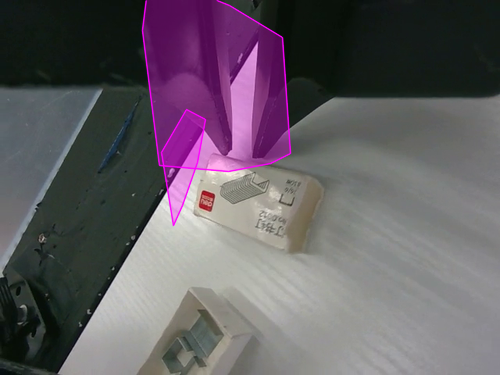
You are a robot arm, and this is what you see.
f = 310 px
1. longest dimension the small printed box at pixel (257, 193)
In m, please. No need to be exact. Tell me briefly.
Approximately 0.05m.
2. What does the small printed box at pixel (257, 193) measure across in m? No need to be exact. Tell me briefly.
Maybe 0.03m.
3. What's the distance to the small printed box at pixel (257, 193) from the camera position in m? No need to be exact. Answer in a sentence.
That's 0.13m.
